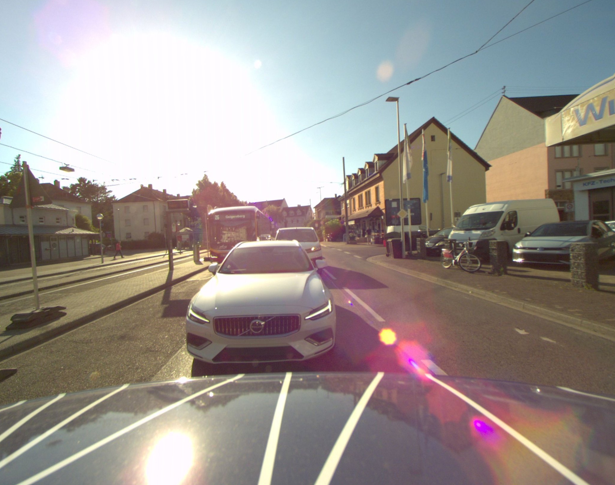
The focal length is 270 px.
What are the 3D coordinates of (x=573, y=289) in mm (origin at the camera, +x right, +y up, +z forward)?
(5884, -1043, 6521)

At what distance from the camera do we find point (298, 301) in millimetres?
3258

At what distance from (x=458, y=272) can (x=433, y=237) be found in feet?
19.4

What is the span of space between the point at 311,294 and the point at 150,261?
2089 cm

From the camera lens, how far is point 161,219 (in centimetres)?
5684

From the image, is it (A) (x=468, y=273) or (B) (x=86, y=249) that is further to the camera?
(B) (x=86, y=249)

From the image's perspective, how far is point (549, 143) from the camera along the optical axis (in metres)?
7.92

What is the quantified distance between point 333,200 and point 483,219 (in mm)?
66156

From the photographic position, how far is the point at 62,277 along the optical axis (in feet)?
44.1

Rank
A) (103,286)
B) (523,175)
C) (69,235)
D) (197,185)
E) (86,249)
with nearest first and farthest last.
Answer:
(103,286)
(69,235)
(86,249)
(523,175)
(197,185)

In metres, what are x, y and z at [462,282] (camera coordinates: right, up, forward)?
(4.52, -1.18, 8.37)

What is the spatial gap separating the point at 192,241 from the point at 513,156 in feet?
155

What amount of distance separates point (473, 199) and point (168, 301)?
1270 inches

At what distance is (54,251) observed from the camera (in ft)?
82.3

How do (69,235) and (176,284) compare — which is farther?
(69,235)

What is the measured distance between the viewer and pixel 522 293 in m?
6.93

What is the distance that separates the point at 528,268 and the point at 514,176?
32163mm

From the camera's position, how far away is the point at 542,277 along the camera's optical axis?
8.59 metres

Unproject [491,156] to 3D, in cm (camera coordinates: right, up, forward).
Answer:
(2468, 1177, 3854)

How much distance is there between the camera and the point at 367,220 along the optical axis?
35920 mm

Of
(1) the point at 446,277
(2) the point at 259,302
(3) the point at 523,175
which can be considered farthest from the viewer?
(3) the point at 523,175

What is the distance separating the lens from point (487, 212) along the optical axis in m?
11.8

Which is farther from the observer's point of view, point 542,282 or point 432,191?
point 432,191
